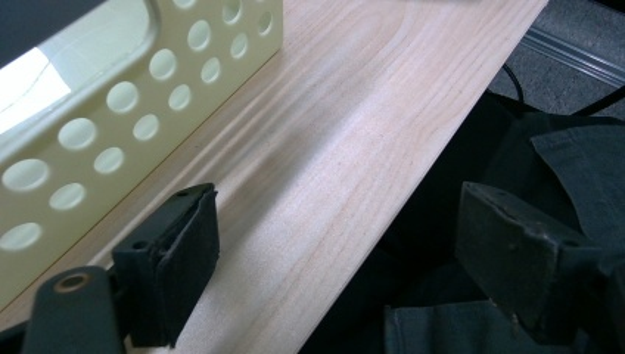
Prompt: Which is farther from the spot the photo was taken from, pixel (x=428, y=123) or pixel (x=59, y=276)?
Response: pixel (x=428, y=123)

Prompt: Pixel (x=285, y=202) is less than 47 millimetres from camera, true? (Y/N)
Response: N

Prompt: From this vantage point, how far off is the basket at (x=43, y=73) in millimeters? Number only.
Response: 139

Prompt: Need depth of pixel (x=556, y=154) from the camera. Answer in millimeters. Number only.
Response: 230

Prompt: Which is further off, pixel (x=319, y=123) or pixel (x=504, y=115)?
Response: pixel (x=504, y=115)

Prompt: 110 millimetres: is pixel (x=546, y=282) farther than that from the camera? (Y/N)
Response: N

